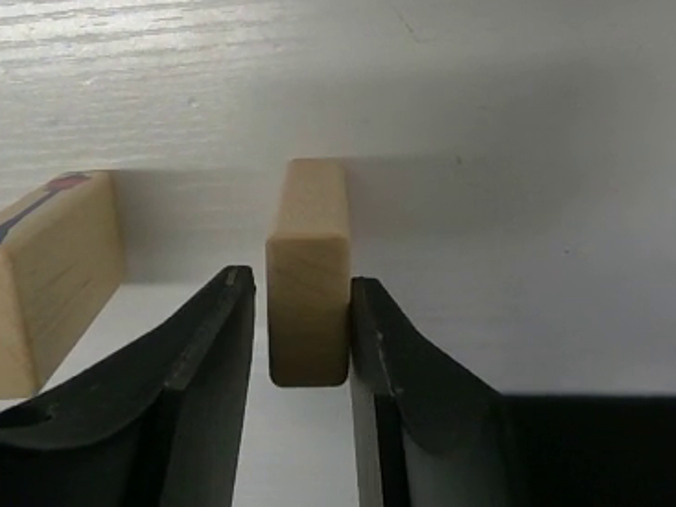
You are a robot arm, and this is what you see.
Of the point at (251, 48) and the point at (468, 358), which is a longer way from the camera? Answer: The point at (468, 358)
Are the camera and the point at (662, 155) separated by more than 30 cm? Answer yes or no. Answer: No
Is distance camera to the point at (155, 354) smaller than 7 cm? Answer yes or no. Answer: No
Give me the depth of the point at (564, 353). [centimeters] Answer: 19.7 cm
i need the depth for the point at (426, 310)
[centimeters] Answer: 19.3 cm
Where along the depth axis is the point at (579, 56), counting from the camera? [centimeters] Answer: 17.1 cm
